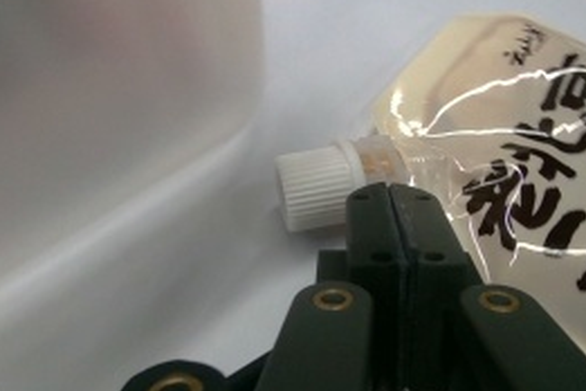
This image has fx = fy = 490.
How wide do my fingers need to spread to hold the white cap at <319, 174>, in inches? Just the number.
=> 0.7
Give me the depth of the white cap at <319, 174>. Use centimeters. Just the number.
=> 9.9
